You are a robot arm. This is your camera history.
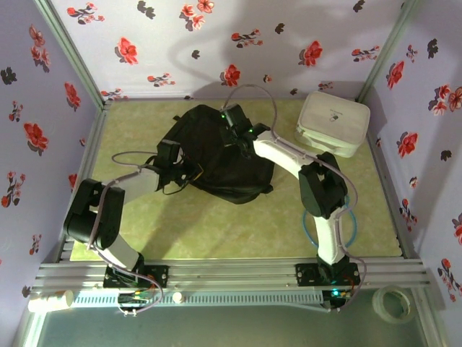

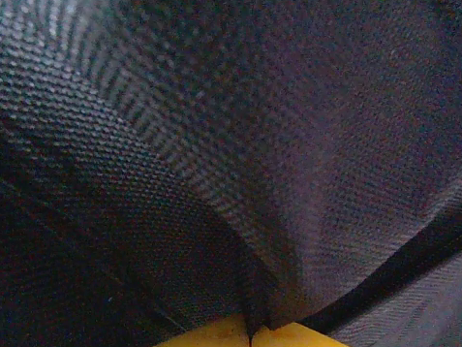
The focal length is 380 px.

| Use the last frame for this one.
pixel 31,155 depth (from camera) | 0.07 meters |
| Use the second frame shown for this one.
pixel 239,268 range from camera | 0.08 meters |
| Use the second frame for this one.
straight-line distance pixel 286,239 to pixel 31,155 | 0.05 meters |
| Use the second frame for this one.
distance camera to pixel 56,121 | 0.07 meters |
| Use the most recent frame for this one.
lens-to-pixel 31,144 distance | 0.07 meters |
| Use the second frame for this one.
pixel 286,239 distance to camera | 0.07 meters |
